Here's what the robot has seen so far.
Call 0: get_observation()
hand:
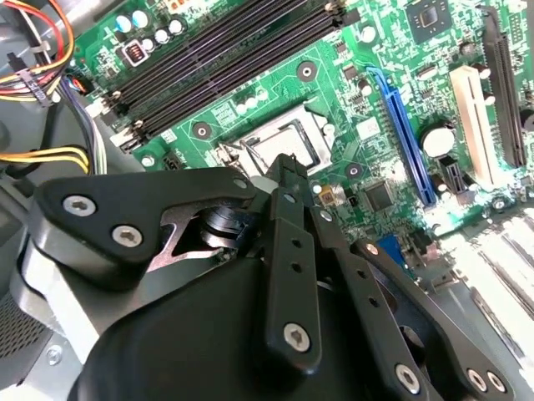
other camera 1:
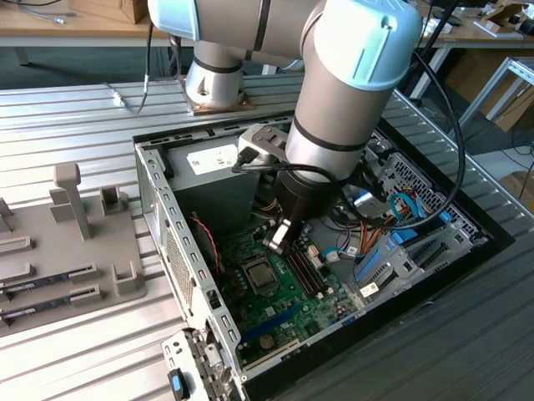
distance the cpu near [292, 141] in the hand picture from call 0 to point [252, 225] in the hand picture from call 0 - 11 cm.
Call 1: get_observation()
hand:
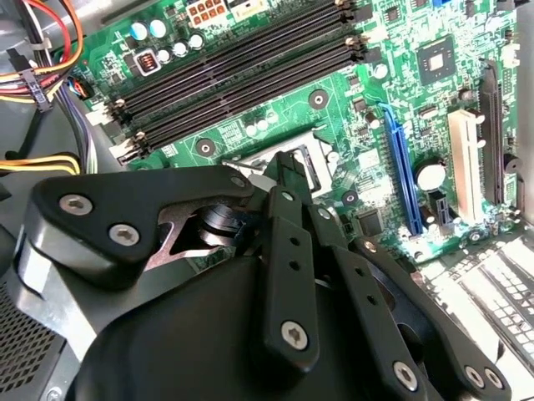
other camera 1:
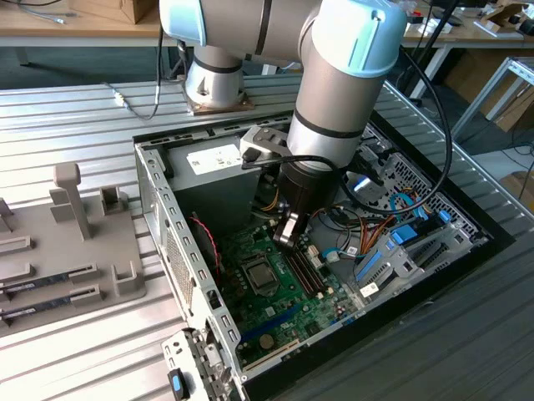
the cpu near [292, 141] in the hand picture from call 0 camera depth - 21 cm.
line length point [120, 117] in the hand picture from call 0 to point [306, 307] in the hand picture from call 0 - 16 cm.
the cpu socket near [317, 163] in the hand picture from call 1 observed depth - 21 cm.
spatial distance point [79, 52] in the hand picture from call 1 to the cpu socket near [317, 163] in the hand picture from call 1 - 14 cm.
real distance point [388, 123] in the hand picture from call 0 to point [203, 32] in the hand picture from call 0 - 12 cm.
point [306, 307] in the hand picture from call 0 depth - 7 cm.
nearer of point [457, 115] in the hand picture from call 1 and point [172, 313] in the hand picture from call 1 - Point [172, 313] in the hand picture from call 1.
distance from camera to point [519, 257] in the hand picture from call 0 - 21 cm.
